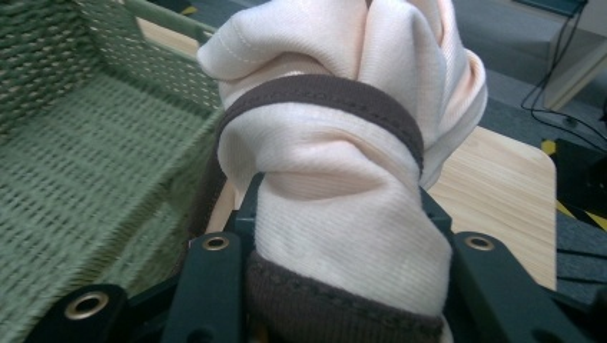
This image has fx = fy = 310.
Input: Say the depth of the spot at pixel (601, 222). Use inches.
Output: 40.6
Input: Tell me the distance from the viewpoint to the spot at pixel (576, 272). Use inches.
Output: 37.5
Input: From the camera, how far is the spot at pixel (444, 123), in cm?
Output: 10.0
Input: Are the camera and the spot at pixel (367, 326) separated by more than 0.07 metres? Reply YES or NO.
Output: NO
